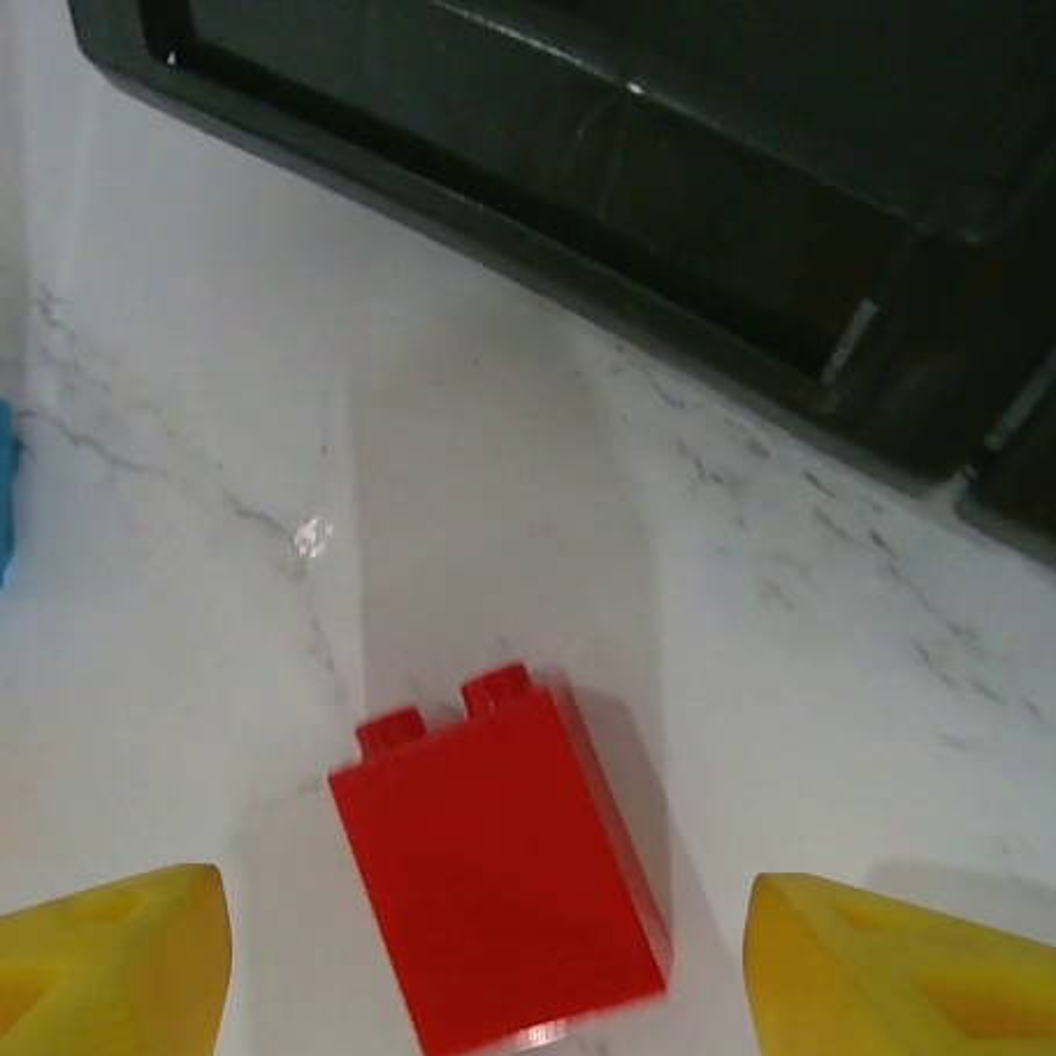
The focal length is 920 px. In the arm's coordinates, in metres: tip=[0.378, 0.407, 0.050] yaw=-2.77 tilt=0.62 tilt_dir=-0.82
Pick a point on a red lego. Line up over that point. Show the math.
Red lego: at (511, 899)
Going straight down, the gripper lands at: (525, 884)
Offset right in the picture ≈ -0.002 m
Offset up in the picture ≈ -0.002 m
Picture right, in the arm's axes = (cos(yaw), sin(yaw)) = (cos(-2.77), sin(-2.77)) = (-0.932, -0.363)
Picture up, in the arm's axes = (-sin(yaw), cos(yaw)) = (0.363, -0.932)
Move = offset right × picture right + offset up × picture up = -0.002 × (-0.932, -0.363) + (-0.002) × (0.363, -0.932) = (0.001, 0.003) m
Goal = tip + move = (0.378, 0.407) + (0.001, 0.003) = (0.379, 0.410) m
Distance to move = √(0.001² + 0.003²) = 0.003 m
Lined up already (within 0.02 m)? 0.003 < 0.02, so yes
